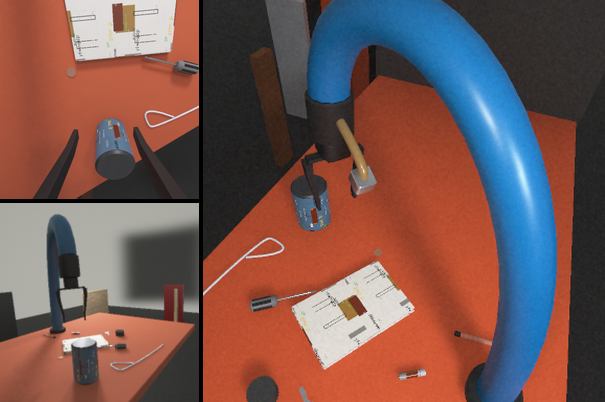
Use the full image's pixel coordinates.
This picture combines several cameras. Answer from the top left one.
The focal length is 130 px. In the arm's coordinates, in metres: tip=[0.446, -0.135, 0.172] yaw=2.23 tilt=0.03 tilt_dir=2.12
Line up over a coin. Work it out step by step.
Coin: at (71, 72)
Spot straight below the gripper: (102, 91)
Offset right in the picture ≈ -0.063 m
Offset up in the picture ≈ 0.045 m
Picture right, in the arm's axes = (cos(yaw), sin(yaw)) = (cos(2.23), sin(2.23)) = (-0.612, 0.790)
Picture up, in the arm's axes = (-sin(yaw), cos(yaw)) = (-0.790, -0.612)
Move = offset right × picture right + offset up × picture up = -0.063 × (-0.612, 0.790) + 0.045 × (-0.790, -0.612) = (0.003, -0.077) m
Goal = tip + move = (0.446, -0.135) + (0.003, -0.077) = (0.449, -0.212) m
Length of the move = √(0.003² + (-0.077)²) = 0.077 m
Lined up already (within 0.02 m)? 0.077 ≥ 0.02, so no
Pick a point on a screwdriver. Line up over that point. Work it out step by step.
Screwdriver: at (181, 66)
Spot straight below the gripper: (102, 91)
Offset right in the picture ≈ 0.156 m
Offset up in the picture ≈ 0.053 m
Picture right, in the arm's axes = (cos(yaw), sin(yaw)) = (cos(2.23), sin(2.23)) = (-0.612, 0.790)
Picture up, in the arm's axes = (-sin(yaw), cos(yaw)) = (-0.790, -0.612)
Move = offset right × picture right + offset up × picture up = 0.156 × (-0.612, 0.790) + 0.053 × (-0.790, -0.612) = (-0.137, 0.091) m
Goal = tip + move = (0.446, -0.135) + (-0.137, 0.091) = (0.309, -0.044) m
Length of the move = √((-0.137)² + 0.091²) = 0.164 m
Lined up already (within 0.02 m)? 0.164 ≥ 0.02, so no
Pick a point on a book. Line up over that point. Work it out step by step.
Book: at (120, 27)
Spot straight below the gripper: (102, 91)
Offset right in the picture ≈ 0.036 m
Offset up in the picture ≈ 0.123 m
Picture right, in the arm's axes = (cos(yaw), sin(yaw)) = (cos(2.23), sin(2.23)) = (-0.612, 0.790)
Picture up, in the arm's axes = (-sin(yaw), cos(yaw)) = (-0.790, -0.612)
Move = offset right × picture right + offset up × picture up = 0.036 × (-0.612, 0.790) + 0.123 × (-0.790, -0.612) = (-0.119, -0.047) m
Goal = tip + move = (0.446, -0.135) + (-0.119, -0.047) = (0.327, -0.182) m
Length of the move = √((-0.119)² + (-0.047)²) = 0.128 m
Lined up already (within 0.02 m)? 0.128 ≥ 0.02, so no
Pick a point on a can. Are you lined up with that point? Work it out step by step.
Can: at (113, 150)
Spot straight below the gripper: (102, 91)
Offset right in the picture ≈ 0.012 m
Offset up in the picture ≈ -0.070 m
Picture right, in the arm's axes = (cos(yaw), sin(yaw)) = (cos(2.23), sin(2.23)) = (-0.612, 0.790)
Picture up, in the arm's axes = (-sin(yaw), cos(yaw)) = (-0.790, -0.612)
Move = offset right × picture right + offset up × picture up = 0.012 × (-0.612, 0.790) + (-0.070) × (-0.790, -0.612) = (0.048, 0.052) m
Goal = tip + move = (0.446, -0.135) + (0.048, 0.052) = (0.494, -0.083) m
Length of the move = √(0.048² + 0.052²) = 0.071 m
Lined up (within 0.02 m)? 0.071 ≥ 0.02, so no
